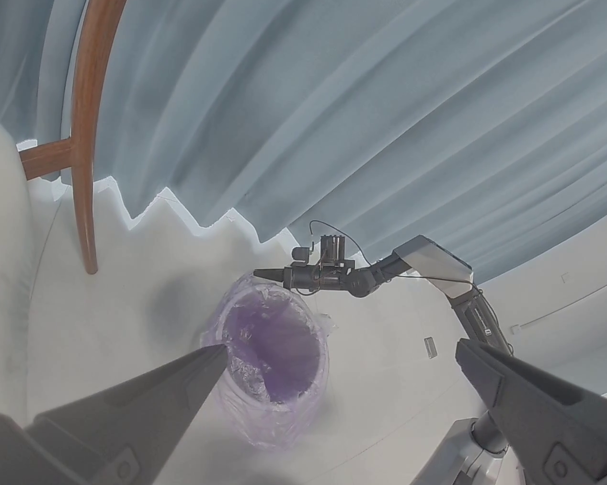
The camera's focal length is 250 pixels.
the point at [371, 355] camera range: 91.1 cm
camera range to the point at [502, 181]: 69.5 cm
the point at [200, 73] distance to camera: 31.3 cm
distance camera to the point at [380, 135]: 47.7 cm
